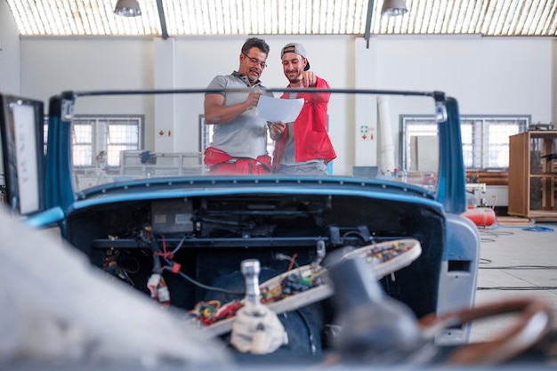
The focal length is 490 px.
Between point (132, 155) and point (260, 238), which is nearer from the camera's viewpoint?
point (260, 238)

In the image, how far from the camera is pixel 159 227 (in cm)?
191

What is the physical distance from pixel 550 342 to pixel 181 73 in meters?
12.5

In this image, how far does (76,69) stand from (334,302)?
12.3 m

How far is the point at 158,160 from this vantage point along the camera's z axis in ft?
13.9

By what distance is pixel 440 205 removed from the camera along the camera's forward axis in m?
1.75

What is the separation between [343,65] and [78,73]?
6.74 metres

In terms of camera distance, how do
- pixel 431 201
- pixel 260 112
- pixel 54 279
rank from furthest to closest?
pixel 260 112 → pixel 431 201 → pixel 54 279

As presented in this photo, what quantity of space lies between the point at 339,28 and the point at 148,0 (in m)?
4.73

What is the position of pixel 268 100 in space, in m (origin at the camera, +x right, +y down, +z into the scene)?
(-0.05, -0.41, 2.37)

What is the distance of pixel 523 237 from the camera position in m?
8.26

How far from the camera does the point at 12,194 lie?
136 centimetres

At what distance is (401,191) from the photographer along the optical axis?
1.93m

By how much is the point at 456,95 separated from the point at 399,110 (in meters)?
1.49

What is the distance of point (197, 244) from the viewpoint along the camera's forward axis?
185cm

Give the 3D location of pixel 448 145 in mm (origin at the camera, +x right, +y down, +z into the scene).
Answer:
(640, -150, 1851)

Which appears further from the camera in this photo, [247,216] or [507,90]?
[507,90]

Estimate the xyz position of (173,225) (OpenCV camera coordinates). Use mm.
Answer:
(-410, 156, 1915)

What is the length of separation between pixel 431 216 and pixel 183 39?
11772 millimetres

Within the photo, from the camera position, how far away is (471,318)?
32.6 inches

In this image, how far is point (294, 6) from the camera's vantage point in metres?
12.0

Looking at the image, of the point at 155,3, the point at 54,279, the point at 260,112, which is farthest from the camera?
the point at 155,3

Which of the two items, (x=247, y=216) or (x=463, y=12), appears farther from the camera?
(x=463, y=12)
